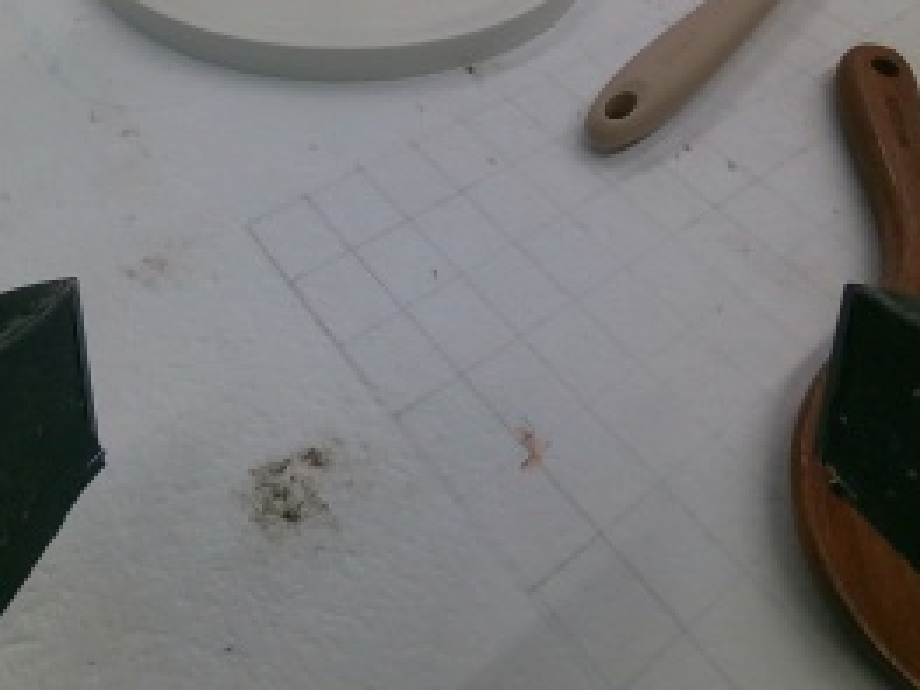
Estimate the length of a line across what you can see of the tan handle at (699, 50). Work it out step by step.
True span: about 1.8 cm
Edges: (675, 26), (715, 66)
Span in pixels = sqrt((715 - 675)^2 + (66 - 26)^2) = 57 px
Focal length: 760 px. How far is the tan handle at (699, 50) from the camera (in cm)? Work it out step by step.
Distance = focal length * true span / span in pixels = 760 * 1.8 / 57 = 24.0 cm
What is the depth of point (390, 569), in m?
0.159
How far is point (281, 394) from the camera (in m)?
0.183
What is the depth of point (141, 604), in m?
0.153
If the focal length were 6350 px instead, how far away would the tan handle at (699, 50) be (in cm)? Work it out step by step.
Distance = focal length * true span / span in pixels = 6350 * 1.8 / 57 = 200.5 cm
